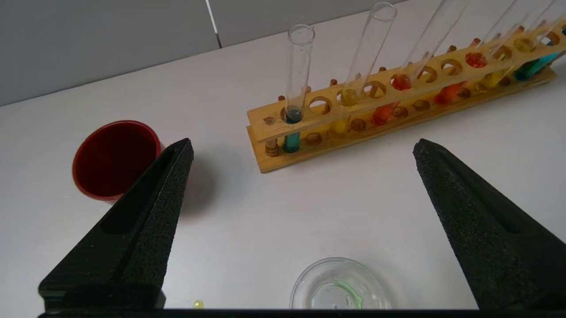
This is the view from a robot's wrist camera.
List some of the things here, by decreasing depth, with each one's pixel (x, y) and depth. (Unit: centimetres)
red cup: [110, 160]; 30.4 cm
wooden test tube rack: [267, 130]; 27.7 cm
glass test tube: [299, 111]; 27.6 cm
glass test tube: [449, 12]; 21.8 cm
glass test tube: [381, 16]; 20.1 cm

